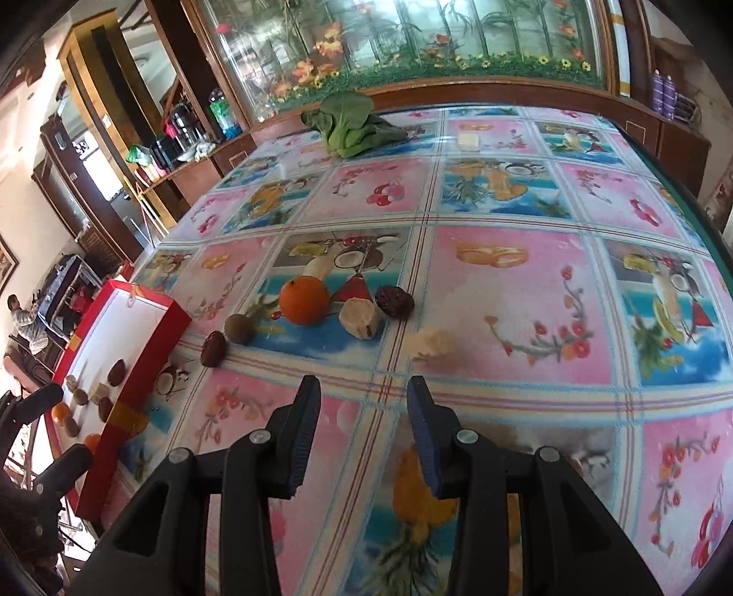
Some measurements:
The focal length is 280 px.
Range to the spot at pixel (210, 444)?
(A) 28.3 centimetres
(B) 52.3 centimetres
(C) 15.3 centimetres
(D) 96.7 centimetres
C
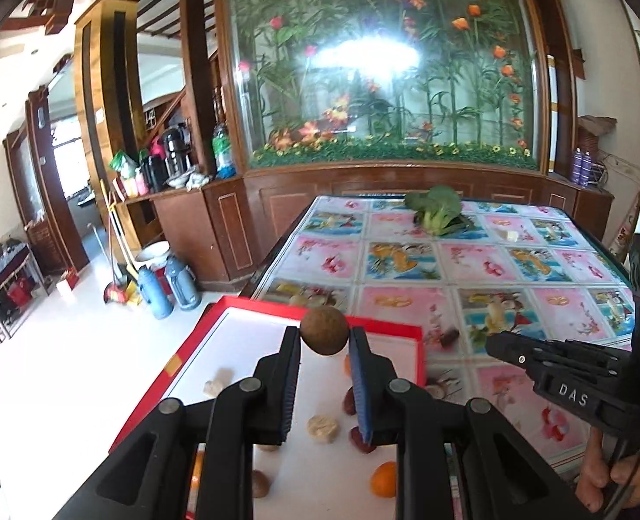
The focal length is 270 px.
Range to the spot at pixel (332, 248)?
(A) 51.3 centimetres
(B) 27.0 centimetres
A
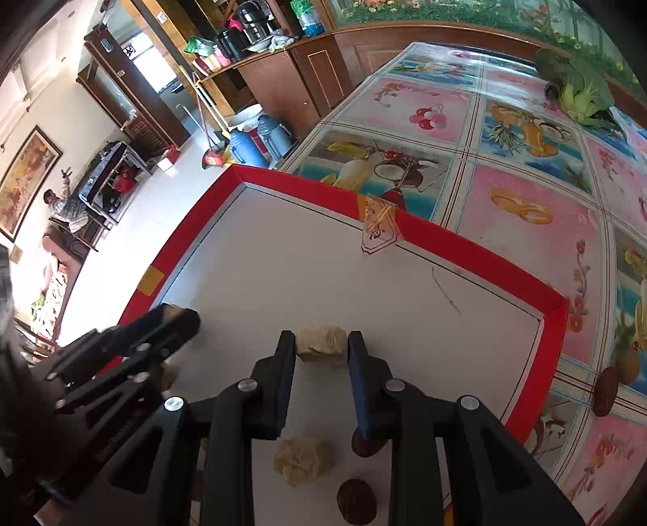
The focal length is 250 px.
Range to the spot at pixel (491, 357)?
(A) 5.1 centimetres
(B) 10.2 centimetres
B
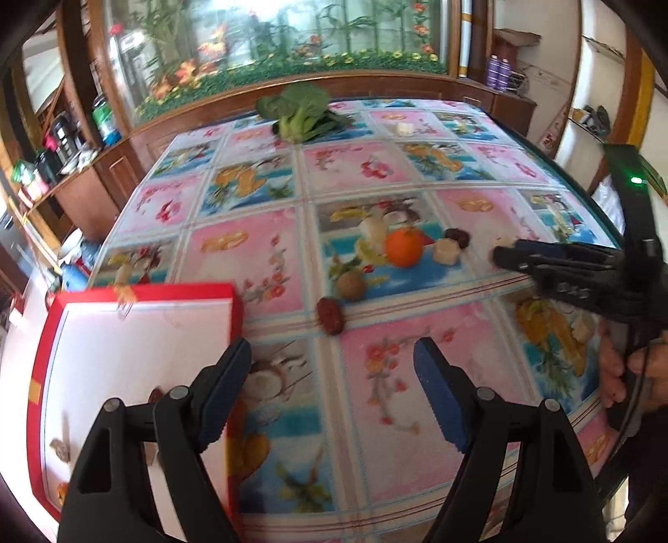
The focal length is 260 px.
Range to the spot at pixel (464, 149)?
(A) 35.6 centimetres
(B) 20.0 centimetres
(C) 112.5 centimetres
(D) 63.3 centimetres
A
